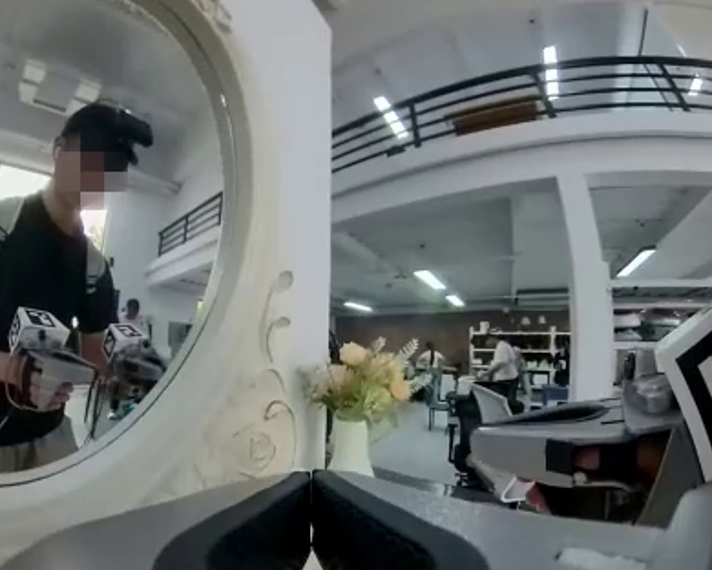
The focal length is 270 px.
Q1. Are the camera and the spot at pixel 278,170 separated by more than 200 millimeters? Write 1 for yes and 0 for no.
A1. 1

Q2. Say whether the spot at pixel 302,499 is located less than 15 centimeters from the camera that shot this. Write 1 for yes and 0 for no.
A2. 1

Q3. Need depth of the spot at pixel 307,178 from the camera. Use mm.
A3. 483 millimeters

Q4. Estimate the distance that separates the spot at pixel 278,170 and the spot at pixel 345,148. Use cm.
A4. 333.7 centimeters

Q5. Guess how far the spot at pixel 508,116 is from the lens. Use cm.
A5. 240.0 centimeters

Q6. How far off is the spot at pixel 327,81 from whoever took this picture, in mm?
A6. 641 millimeters

